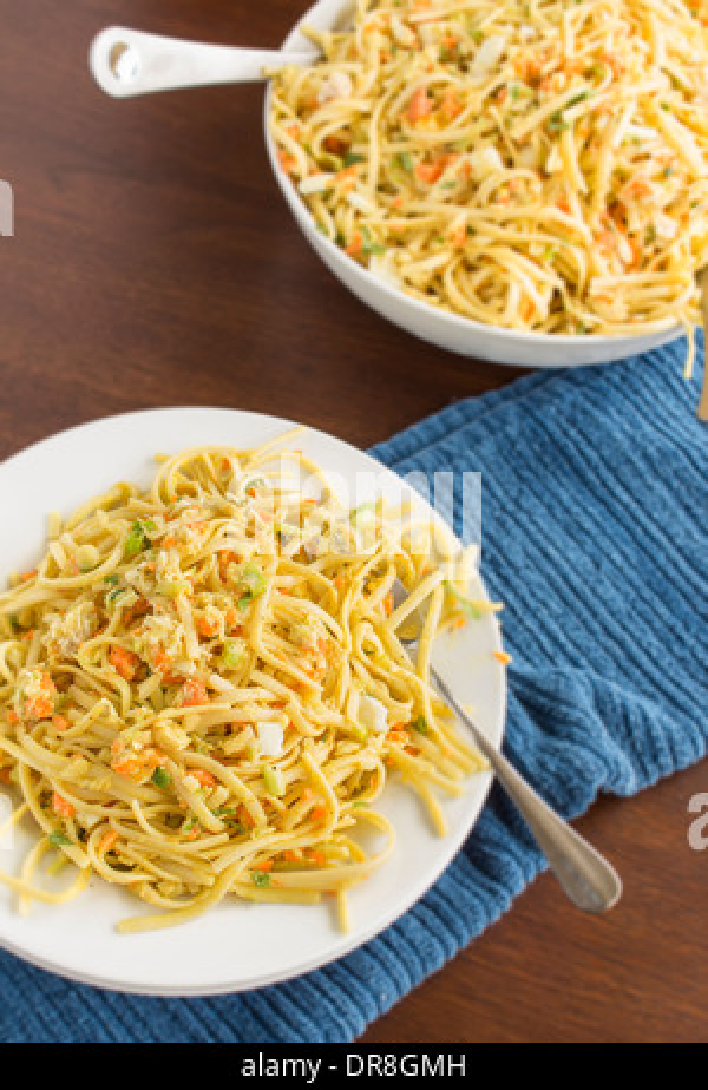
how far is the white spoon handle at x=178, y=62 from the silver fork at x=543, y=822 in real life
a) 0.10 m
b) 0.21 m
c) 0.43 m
c

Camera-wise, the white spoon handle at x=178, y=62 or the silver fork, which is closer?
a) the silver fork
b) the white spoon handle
a

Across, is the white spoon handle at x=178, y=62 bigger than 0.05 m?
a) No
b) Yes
a

